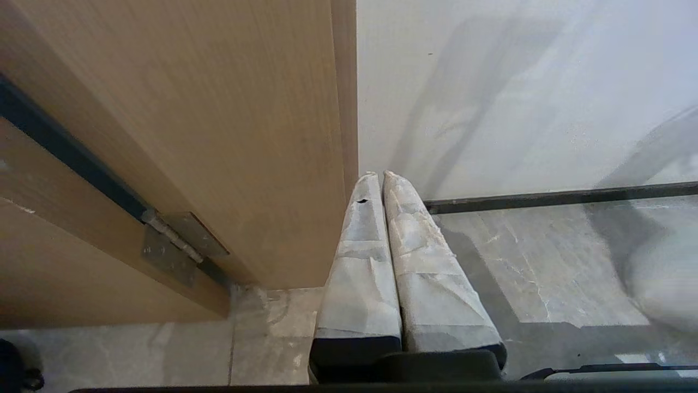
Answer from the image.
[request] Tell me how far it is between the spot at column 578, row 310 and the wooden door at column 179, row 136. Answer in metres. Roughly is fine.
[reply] approx. 0.78 metres
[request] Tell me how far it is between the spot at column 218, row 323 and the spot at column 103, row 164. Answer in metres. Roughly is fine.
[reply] approx. 0.44 metres
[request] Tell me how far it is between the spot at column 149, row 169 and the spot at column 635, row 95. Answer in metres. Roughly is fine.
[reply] approx. 0.67 metres
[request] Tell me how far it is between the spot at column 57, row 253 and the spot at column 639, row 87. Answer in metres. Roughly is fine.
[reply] approx. 0.78 metres
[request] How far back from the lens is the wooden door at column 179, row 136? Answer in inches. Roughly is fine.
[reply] approx. 12 inches
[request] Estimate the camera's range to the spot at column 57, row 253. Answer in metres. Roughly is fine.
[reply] approx. 0.37 metres
